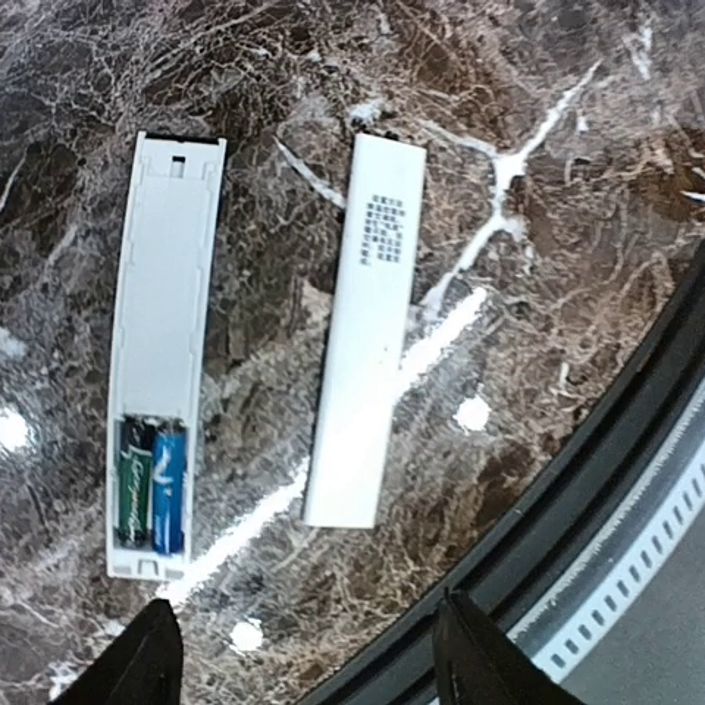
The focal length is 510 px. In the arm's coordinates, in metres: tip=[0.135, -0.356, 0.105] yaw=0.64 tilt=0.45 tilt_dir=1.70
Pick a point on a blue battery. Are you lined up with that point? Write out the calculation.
Blue battery: pixel (171, 434)
Spot straight below the gripper: (250, 493)
Error right in the picture ≈ -0.028 m
Error up in the picture ≈ 0.028 m
Picture right, in the arm's axes = (cos(yaw), sin(yaw)) = (cos(0.64), sin(0.64)) = (0.802, 0.597)
Picture up, in the arm's axes = (-sin(yaw), cos(yaw)) = (-0.597, 0.802)
Move = error right × picture right + error up × picture up = -0.028 × (0.802, 0.597) + 0.028 × (-0.597, 0.802) = (-0.039, 0.006) m
New position = tip + move = (0.135, -0.356) + (-0.039, 0.006) = (0.096, -0.350) m
Length of the move = √((-0.039)² + 0.006²) = 0.039 m
Lined up (within 0.02 m)? 0.039 ≥ 0.02, so no
